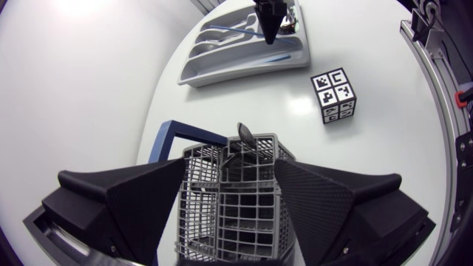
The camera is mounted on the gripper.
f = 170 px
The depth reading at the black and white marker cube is 205 millimeters.
